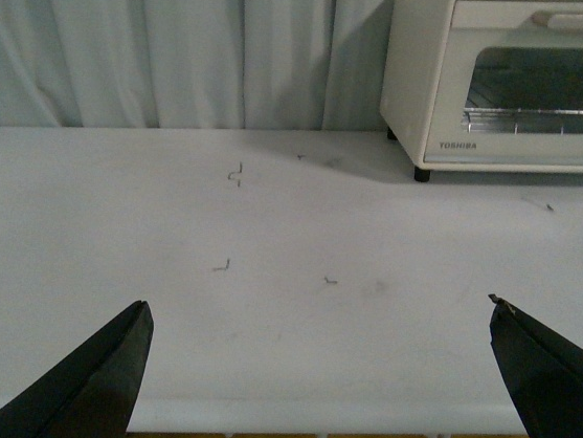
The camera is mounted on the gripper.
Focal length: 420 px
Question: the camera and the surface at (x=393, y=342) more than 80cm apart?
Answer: no

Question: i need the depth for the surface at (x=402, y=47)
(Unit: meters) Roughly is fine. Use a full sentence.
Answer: The depth of the surface at (x=402, y=47) is 0.56m.

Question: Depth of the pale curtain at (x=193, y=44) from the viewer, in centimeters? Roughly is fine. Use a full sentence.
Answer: From where the picture was taken, the pale curtain at (x=193, y=44) is about 62cm away.

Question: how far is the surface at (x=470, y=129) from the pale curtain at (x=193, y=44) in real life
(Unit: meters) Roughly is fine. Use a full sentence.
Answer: The Euclidean distance from the pale curtain at (x=193, y=44) to the surface at (x=470, y=129) measures 0.41m.

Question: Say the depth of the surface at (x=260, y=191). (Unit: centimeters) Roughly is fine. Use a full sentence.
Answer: The distance from the camera to the surface at (x=260, y=191) is 57cm.

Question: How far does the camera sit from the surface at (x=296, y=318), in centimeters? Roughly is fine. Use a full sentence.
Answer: The surface at (x=296, y=318) lies at roughly 36cm from the camera.

